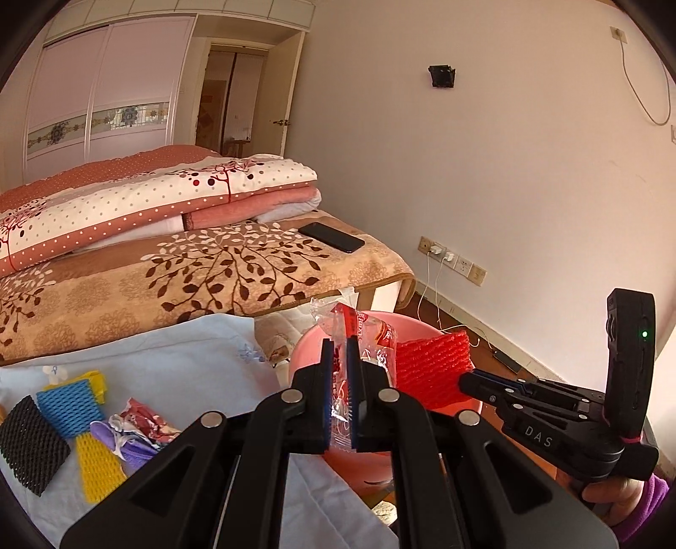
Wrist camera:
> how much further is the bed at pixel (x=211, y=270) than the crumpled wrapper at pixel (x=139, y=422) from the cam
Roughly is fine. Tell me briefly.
Estimated 266 millimeters.
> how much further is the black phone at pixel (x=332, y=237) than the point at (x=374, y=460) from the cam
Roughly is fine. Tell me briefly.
Estimated 425 millimeters.
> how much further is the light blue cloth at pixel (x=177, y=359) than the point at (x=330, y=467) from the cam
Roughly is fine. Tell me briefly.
Estimated 64 millimeters.
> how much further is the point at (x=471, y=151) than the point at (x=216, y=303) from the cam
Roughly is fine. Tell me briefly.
Estimated 690 millimeters.
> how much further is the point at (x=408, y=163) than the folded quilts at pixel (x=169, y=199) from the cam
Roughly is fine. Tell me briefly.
Estimated 928 millimeters.
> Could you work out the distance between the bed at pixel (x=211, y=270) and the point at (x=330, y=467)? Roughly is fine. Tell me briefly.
Straight line: 364 millimeters.
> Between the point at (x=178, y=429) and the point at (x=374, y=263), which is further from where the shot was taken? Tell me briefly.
Probably the point at (x=374, y=263).
